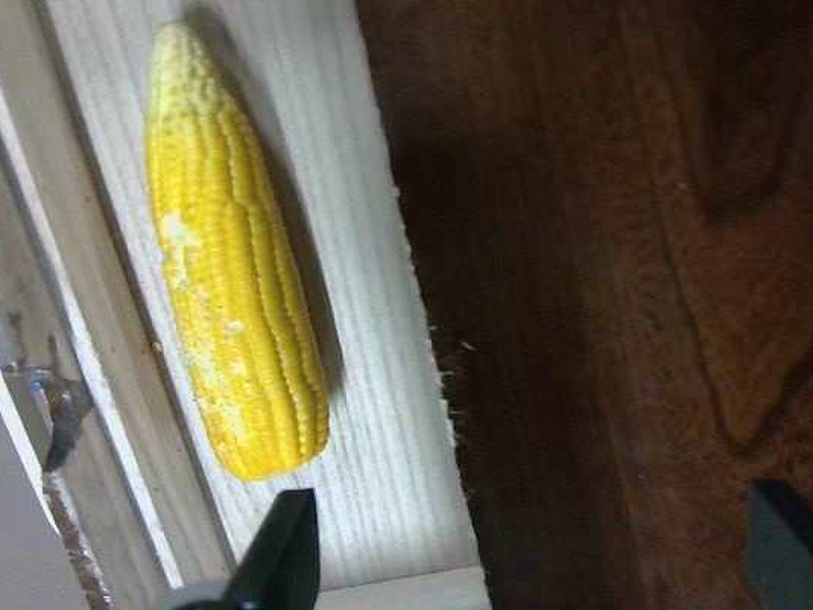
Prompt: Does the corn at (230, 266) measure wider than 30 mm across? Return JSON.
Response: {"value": true}

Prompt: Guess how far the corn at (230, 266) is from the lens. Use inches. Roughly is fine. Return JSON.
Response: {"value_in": 10}

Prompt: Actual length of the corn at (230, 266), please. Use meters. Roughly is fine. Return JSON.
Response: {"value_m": 0.18}

